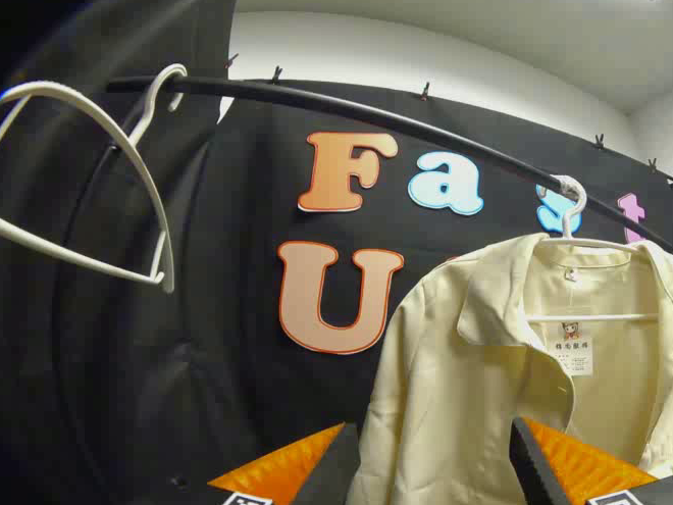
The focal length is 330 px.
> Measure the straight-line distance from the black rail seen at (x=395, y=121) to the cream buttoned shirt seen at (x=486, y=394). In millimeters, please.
320
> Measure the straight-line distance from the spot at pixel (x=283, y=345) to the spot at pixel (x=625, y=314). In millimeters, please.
765
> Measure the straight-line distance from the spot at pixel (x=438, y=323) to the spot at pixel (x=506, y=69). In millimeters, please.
2143
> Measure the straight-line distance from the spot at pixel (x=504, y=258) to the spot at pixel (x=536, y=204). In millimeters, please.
692
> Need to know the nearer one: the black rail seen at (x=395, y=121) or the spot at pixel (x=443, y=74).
black rail seen at (x=395, y=121)
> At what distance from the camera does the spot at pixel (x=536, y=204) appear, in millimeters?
832
